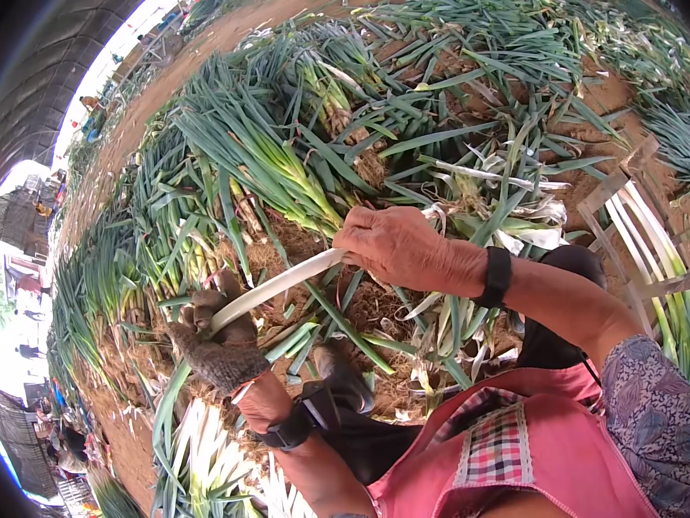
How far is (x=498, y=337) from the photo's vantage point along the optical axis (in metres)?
0.592

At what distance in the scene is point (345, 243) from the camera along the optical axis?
0.867 ft

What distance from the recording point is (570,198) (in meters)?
0.590

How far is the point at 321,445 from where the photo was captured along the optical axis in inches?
9.93

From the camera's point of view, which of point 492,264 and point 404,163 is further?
point 404,163

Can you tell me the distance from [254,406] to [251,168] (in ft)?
2.349

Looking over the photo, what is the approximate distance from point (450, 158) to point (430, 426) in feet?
2.337

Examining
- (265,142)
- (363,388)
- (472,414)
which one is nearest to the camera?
(472,414)

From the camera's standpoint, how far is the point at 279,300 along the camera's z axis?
0.841 metres

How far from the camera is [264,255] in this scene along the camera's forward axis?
837mm

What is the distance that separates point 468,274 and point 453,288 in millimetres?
20

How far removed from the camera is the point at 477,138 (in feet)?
2.470

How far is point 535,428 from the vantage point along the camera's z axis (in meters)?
0.170

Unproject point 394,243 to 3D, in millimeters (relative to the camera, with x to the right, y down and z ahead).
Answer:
(44, -13, 233)

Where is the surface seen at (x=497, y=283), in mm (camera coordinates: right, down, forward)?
(141, 22, 216)

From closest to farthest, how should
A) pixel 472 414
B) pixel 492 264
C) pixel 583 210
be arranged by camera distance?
pixel 492 264 → pixel 472 414 → pixel 583 210

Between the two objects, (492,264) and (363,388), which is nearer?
(492,264)

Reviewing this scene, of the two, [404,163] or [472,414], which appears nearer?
[472,414]

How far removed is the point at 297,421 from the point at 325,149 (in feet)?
2.306

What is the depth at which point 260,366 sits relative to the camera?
0.793ft

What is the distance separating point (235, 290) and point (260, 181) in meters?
0.589

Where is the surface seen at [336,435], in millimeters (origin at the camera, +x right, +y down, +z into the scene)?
(-14, 211, 267)

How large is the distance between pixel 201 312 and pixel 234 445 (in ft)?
2.599
